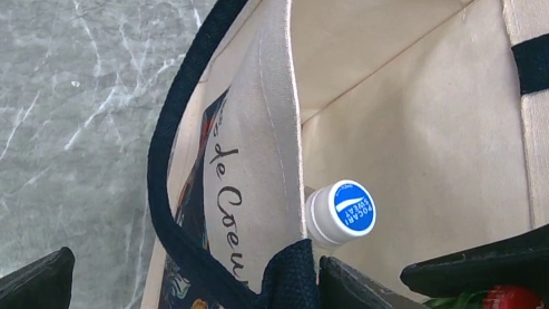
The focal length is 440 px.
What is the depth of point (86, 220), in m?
0.368
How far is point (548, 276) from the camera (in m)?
0.121
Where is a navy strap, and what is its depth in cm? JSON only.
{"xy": [540, 57], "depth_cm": 25.9}
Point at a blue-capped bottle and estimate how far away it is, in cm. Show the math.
Location: (340, 209)
Edge pixels: (328, 186), (350, 241)
Span in pixels = √((350 - 328)² + (241 - 186)²) = 59 px
Actual span ≈ 2.8 cm
Depth = focal length × actual span / span in pixels = 440 × 2.8 / 59 = 20.9 cm
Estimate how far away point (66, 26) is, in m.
0.412
